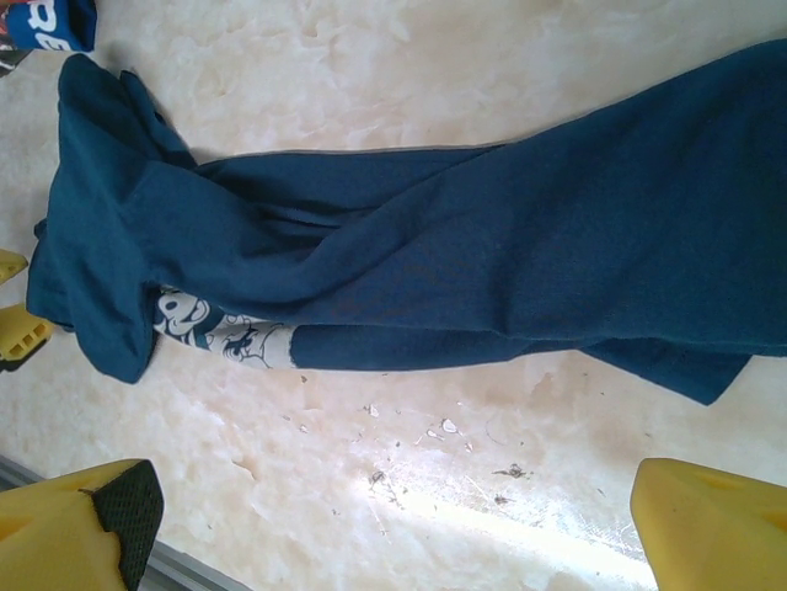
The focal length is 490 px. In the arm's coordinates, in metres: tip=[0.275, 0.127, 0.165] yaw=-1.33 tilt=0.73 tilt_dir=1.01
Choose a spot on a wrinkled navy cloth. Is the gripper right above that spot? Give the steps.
Wrinkled navy cloth: pixel (619, 234)
Spot straight below the gripper: (569, 388)
Gap right in the picture: about 0.026 m
Gap up in the picture: about 0.065 m
Picture right, in the arm's axes = (cos(yaw), sin(yaw)) = (cos(-1.33), sin(-1.33)) = (0.238, -0.971)
Picture up, in the arm's axes = (-sin(yaw), cos(yaw)) = (0.971, 0.238)
Move = gap right * picture right + gap up * picture up = 0.026 * (0.238, -0.971) + 0.065 * (0.971, 0.238) = (0.069, -0.010) m
New position = tip + move = (0.275, 0.127) + (0.069, -0.010) = (0.344, 0.117) m
Length of the move = sqrt(0.069^2 + (-0.010)^2) = 0.070 m
Lined up (within 0.02 m)? 0.070 >= 0.02, so no
